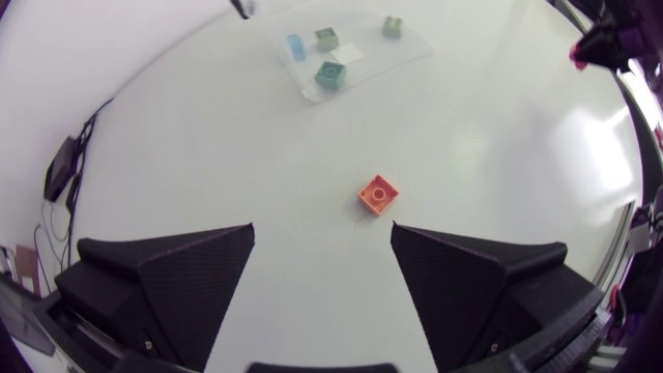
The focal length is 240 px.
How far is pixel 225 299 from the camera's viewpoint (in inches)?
2.95

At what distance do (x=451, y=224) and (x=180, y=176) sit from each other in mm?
365

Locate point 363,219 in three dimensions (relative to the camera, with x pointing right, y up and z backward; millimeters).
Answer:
(44, -54, -246)

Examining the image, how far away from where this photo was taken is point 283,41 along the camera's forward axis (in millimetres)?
369

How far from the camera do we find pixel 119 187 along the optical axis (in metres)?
0.327

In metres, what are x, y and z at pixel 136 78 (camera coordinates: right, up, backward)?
(-0.495, 0.242, -0.447)

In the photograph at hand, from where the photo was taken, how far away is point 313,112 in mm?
303

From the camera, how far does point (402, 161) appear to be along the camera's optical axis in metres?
0.261

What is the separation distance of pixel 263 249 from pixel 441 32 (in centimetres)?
44.3

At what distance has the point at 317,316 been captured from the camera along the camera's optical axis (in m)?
0.216

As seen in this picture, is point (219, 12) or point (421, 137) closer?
point (421, 137)

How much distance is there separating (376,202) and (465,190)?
112 millimetres

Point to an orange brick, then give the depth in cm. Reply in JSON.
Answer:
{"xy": [378, 195], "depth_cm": 24.0}

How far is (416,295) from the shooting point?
0.078 m

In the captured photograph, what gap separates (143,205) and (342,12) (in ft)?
1.617

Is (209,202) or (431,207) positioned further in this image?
(209,202)

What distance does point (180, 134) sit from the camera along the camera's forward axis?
334 mm
